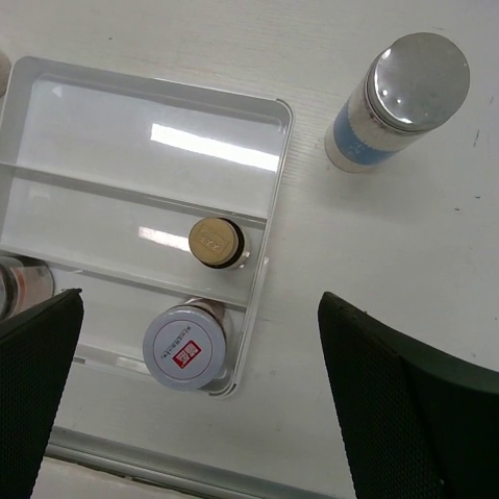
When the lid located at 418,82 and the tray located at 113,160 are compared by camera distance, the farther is the tray.
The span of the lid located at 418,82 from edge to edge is 5.9 cm.
